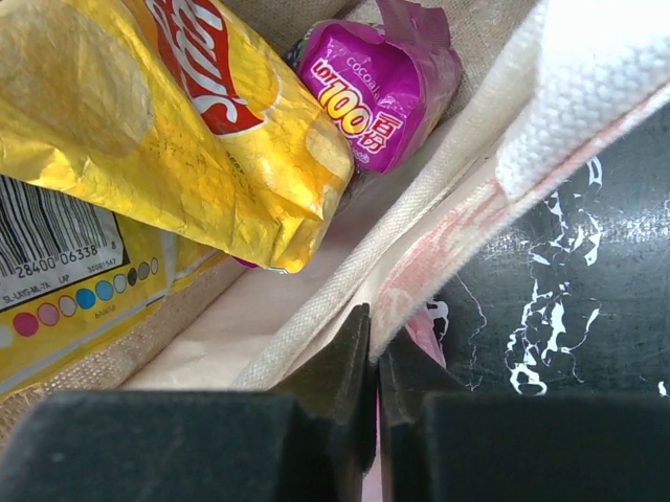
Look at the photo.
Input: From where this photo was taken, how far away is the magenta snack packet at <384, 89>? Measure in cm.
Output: Roughly 19.9 cm from the viewpoint.
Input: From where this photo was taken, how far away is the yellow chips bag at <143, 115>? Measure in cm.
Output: Roughly 13.0 cm from the viewpoint.
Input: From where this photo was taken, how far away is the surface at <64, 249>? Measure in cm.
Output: Roughly 12.6 cm from the viewpoint.
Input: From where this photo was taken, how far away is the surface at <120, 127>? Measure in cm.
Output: Roughly 12.4 cm from the viewpoint.
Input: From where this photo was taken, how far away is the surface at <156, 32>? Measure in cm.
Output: Roughly 14.5 cm from the viewpoint.
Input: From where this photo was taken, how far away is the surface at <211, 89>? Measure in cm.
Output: Roughly 15.9 cm from the viewpoint.
